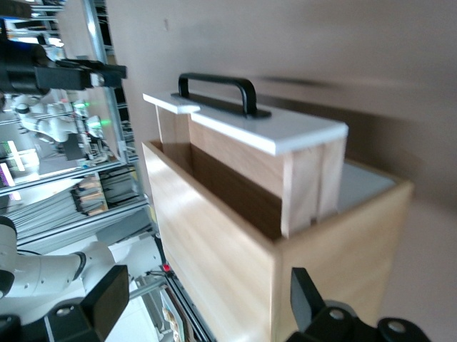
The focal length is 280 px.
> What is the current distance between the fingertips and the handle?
~175mm.
